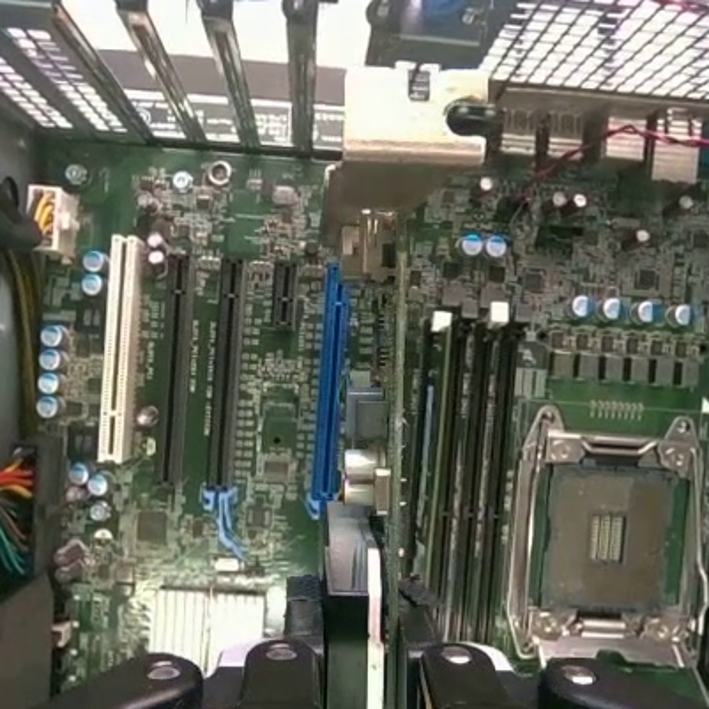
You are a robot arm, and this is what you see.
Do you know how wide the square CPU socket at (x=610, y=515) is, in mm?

Maybe 51 mm.

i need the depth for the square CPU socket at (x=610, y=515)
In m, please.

Roughly 0.279 m.

